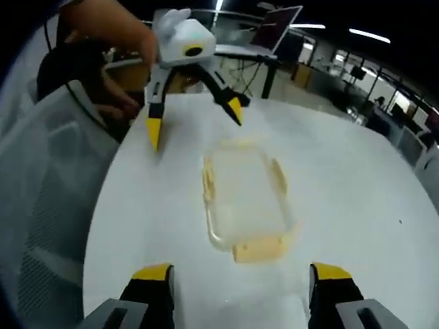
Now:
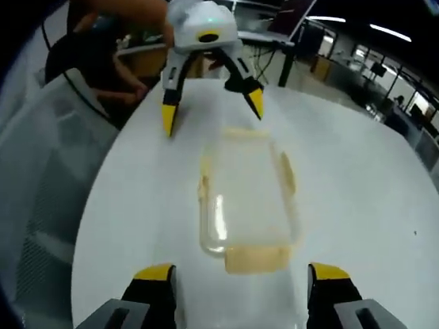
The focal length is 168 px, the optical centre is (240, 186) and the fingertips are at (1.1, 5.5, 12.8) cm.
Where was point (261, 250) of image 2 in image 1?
[263, 242]
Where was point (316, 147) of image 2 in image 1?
[302, 153]
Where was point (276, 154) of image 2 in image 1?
[268, 161]
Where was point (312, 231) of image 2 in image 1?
[305, 224]
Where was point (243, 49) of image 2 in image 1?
[224, 63]
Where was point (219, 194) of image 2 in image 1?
[222, 196]
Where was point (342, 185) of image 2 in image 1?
[328, 184]
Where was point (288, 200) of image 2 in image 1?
[282, 200]
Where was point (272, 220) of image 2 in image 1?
[269, 217]
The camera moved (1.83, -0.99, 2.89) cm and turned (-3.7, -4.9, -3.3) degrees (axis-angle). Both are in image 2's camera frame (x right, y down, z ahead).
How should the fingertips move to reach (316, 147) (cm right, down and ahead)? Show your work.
In image 1: (302, 153)
Lens distortion: small
With the camera's turn undone = (302, 153) rotated by (3.7, 4.9, 3.3) degrees = (322, 144)
Disparity in x = 322 - 316 = 6 px, too small to triangulate
Depth by eye: about 28.2 cm
Right of the camera: about 14.0 cm
Down from the camera: about -7.1 cm
Offset = (right, down, depth) - fingertips = (14.0, -7.1, 28.2) - (1.1, 5.5, 12.8) = (12.9, -12.6, 15.4) cm
Between the fingers? no
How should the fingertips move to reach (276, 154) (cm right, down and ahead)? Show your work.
In image 1: (268, 161)
Lens distortion: small
With the camera's turn undone = (268, 161) rotated by (3.7, 4.9, 3.3) degrees = (285, 151)
Disparity in x = 285 - 276 = 9 px, too small to triangulate
Depth by eye: about 24.9 cm
Right of the camera: about 5.5 cm
Down from the camera: about -4.9 cm
Offset = (right, down, depth) - fingertips = (5.5, -4.9, 24.9) - (1.1, 5.5, 12.8) = (4.4, -10.4, 12.1) cm
Between the fingers? no
